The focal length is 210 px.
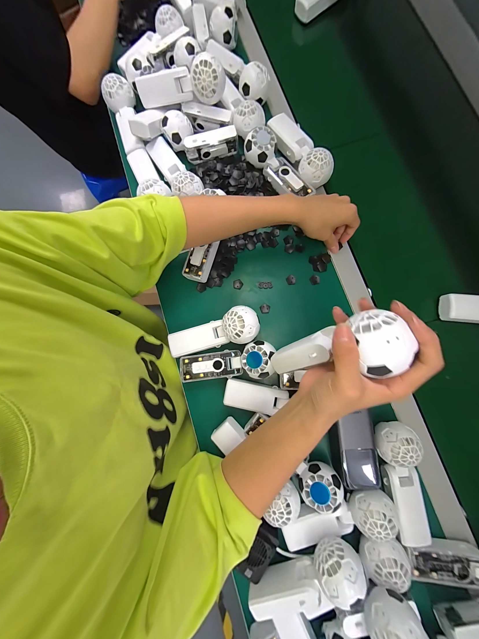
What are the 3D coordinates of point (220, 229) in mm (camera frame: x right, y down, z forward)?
(-32, -146, 348)

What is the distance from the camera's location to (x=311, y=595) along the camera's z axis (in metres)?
0.276

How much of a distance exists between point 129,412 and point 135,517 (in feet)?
0.319

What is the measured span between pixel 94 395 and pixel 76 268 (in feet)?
0.452

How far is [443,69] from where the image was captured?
1.721ft

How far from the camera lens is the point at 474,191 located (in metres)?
0.544

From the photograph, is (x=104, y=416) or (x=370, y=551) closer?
(x=104, y=416)

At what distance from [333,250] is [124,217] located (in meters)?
0.356

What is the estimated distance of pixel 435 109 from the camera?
1.873 ft

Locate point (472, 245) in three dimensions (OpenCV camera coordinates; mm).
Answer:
(625, -198, 562)

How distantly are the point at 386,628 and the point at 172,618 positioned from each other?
0.844ft

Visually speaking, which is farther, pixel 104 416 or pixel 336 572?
pixel 336 572

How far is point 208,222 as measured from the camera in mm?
335

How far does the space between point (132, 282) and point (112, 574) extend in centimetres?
32.2

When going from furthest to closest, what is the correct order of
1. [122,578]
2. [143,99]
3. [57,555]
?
[143,99], [122,578], [57,555]

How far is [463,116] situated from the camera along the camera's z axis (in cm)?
54.2

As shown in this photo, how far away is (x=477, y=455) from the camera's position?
42.0 cm

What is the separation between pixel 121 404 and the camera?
0.232 m

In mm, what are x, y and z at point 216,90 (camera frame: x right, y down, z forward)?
(-43, -427, 400)

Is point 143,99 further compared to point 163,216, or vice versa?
point 143,99

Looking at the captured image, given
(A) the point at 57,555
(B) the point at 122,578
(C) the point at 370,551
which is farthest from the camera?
(C) the point at 370,551

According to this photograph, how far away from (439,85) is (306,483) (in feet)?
3.171

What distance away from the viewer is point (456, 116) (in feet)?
1.809
